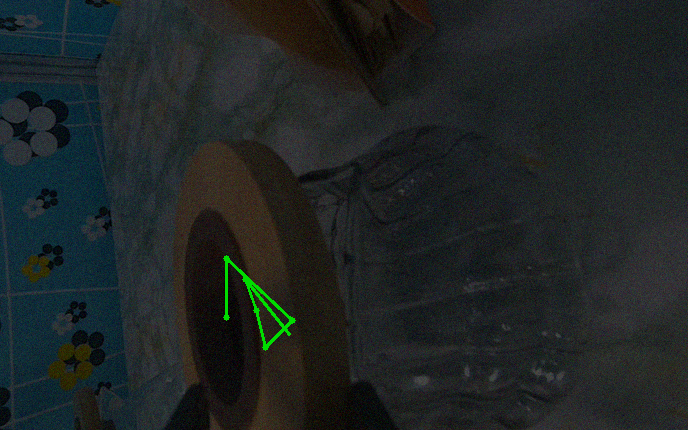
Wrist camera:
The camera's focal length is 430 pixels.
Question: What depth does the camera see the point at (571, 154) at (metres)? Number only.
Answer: 0.157

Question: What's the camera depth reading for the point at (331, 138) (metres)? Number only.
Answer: 0.248

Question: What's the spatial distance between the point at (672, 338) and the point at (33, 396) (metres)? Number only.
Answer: 0.896

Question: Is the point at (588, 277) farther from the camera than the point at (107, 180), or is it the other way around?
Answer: point at (107, 180)

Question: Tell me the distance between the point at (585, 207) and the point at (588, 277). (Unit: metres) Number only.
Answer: 0.022

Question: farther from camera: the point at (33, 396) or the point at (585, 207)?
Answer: point at (33, 396)

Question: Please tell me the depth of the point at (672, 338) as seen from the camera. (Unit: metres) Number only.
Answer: 0.147

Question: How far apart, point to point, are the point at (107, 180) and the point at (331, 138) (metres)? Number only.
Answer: 0.659

